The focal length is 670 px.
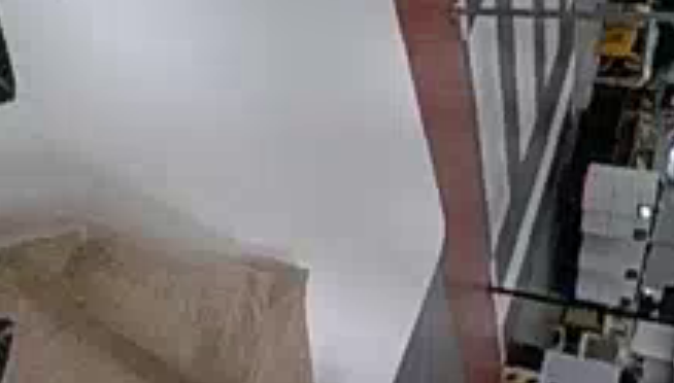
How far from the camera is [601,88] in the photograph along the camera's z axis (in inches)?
371.79

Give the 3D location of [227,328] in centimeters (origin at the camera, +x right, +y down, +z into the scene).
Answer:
(-5.6, 6.9, 33.0)

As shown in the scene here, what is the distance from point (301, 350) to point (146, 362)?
0.200 meters

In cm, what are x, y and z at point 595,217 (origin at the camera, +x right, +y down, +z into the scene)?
(310.3, 33.1, 858.9)

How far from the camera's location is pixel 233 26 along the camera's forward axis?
36.1 cm

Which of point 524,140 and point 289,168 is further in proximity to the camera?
point 524,140

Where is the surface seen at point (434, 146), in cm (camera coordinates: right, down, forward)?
(49.1, -23.1, 359.1)

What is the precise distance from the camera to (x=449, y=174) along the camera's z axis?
156.56 inches

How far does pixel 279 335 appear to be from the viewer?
44.3 cm

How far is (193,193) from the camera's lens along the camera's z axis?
1.152 feet

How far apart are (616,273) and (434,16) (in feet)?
21.280

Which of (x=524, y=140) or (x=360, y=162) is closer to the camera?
(x=360, y=162)

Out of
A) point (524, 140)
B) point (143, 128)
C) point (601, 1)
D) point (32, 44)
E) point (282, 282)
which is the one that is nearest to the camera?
point (32, 44)

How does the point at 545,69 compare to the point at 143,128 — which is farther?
the point at 545,69

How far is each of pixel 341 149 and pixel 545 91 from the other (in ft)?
20.511

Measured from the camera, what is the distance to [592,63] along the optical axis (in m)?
8.815

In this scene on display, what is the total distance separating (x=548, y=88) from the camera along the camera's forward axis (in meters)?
6.489

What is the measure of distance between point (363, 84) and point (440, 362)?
4.322 meters

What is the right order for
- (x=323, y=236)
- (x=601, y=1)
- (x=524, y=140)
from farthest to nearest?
(x=601, y=1) → (x=524, y=140) → (x=323, y=236)

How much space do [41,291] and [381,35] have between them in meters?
0.376

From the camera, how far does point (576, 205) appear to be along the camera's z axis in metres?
8.945

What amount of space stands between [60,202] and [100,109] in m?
0.044

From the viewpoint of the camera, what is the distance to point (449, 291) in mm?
4484
